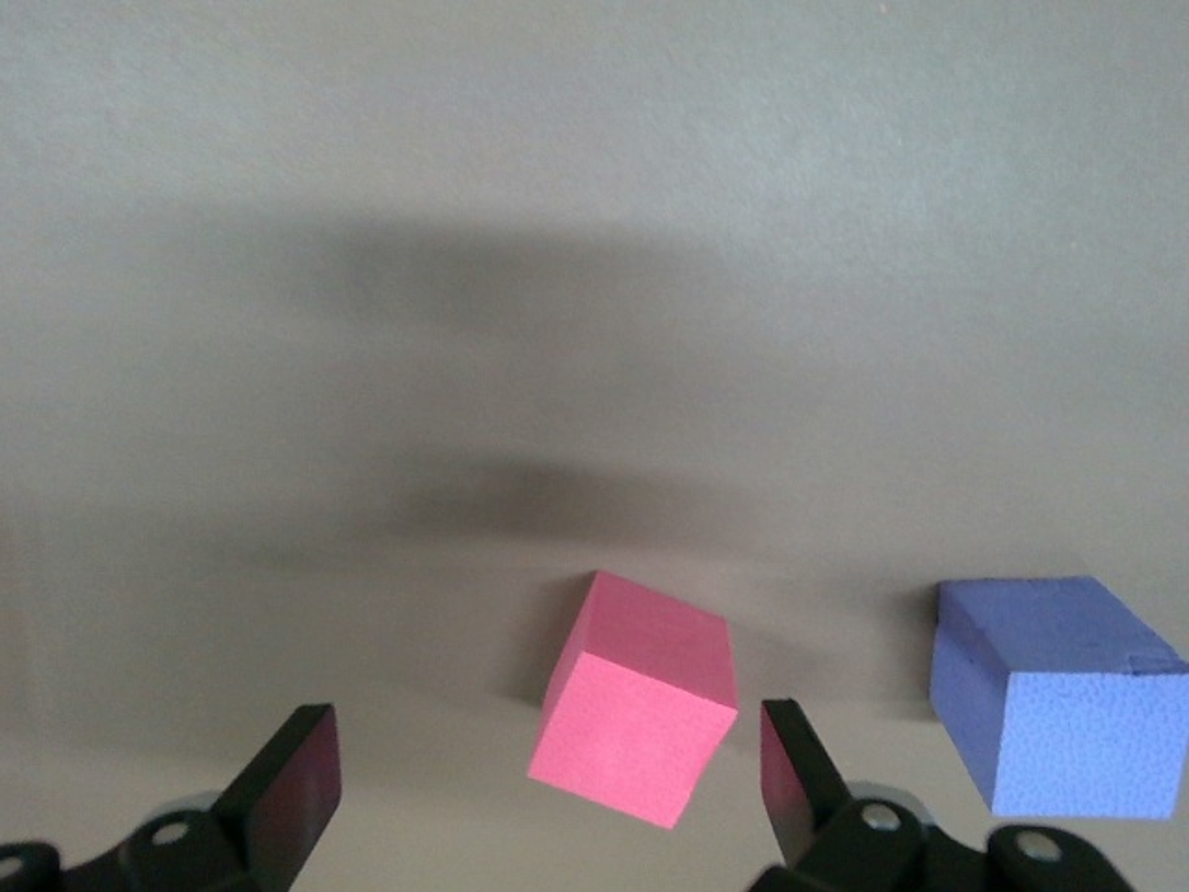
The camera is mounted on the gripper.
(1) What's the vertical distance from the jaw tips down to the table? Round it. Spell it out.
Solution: Five inches
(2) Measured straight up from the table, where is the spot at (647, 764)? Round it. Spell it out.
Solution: Two inches
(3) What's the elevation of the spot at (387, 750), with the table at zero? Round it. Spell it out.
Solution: Zero inches
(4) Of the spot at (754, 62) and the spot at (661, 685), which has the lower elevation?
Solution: The spot at (754, 62)
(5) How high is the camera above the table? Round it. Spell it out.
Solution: Eleven inches
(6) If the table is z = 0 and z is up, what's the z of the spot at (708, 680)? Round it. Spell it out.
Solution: Two inches
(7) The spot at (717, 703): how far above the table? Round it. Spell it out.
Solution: Two inches
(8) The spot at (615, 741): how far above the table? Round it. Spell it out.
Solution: Two inches
